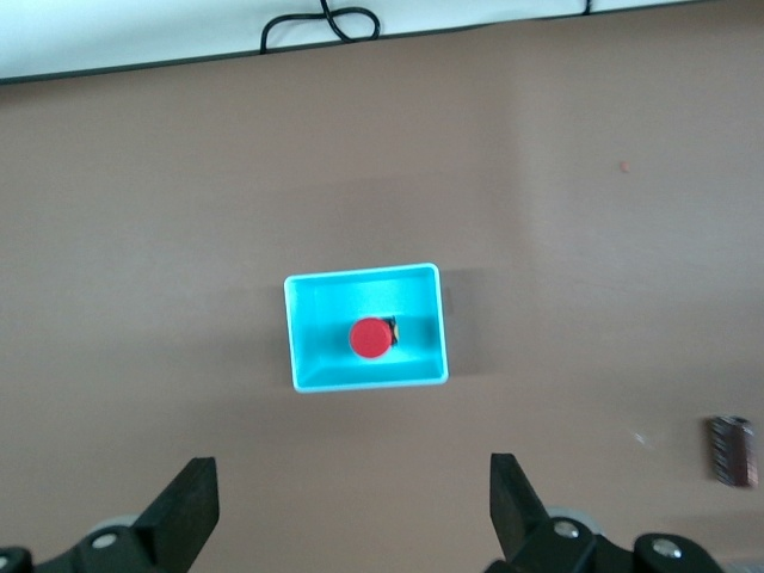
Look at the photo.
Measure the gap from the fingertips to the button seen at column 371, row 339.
about 0.250 metres
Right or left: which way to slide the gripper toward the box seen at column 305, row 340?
left
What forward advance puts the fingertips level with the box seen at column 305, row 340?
about 0.294 metres
